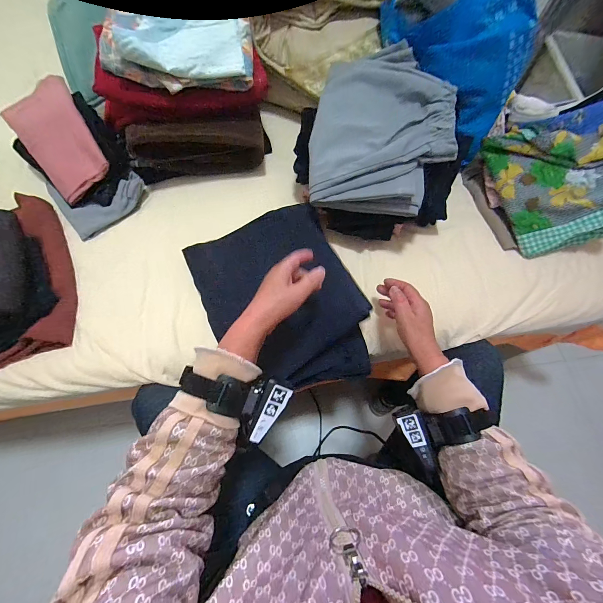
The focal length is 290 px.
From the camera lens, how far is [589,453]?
3.248ft

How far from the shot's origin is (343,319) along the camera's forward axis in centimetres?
48.4

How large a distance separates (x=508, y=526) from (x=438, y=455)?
84 mm

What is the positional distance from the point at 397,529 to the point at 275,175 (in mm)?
582

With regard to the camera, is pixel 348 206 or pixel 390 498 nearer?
pixel 390 498

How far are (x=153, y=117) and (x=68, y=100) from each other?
188 millimetres

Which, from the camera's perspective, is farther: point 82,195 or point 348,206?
point 82,195

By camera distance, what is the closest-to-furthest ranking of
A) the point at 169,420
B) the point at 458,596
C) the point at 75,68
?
1. the point at 458,596
2. the point at 169,420
3. the point at 75,68

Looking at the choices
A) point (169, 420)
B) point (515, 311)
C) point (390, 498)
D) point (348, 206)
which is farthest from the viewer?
point (515, 311)

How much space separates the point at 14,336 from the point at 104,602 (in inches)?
16.73

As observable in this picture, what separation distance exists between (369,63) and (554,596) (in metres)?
0.674

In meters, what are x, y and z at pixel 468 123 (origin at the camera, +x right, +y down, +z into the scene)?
(0.299, -0.318, 0.524)

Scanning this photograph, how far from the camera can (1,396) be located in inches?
18.30

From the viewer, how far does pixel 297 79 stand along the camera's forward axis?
57.1 centimetres

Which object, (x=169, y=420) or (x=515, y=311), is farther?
(x=515, y=311)

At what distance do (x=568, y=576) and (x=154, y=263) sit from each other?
594mm

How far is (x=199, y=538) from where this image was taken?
0.243m

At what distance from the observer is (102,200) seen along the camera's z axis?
547 mm

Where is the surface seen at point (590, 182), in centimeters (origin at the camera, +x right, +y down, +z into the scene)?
(48.5, -20.0, 49.2)

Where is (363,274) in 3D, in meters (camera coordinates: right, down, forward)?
(0.111, -0.049, 0.528)

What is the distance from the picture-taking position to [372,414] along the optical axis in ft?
2.797

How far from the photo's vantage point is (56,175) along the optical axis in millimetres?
520

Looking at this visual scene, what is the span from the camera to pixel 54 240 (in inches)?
20.93
